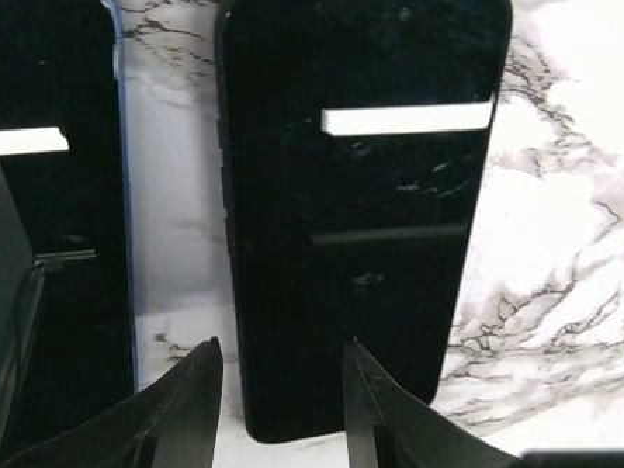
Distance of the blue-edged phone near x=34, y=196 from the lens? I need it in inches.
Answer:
Somewhere near 4.9 inches.
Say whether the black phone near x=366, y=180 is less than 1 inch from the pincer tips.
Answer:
No
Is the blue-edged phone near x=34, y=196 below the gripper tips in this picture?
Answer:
No.
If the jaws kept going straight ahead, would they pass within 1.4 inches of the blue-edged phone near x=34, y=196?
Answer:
No
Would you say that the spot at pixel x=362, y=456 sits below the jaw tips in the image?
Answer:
Yes.
